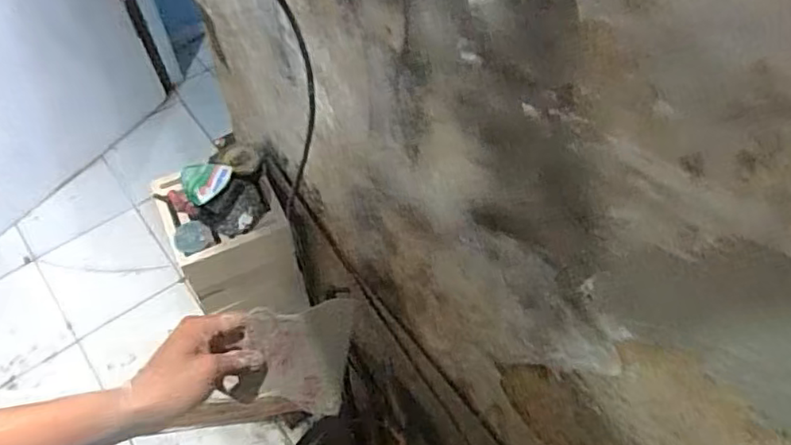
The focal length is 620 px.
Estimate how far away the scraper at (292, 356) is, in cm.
62.4
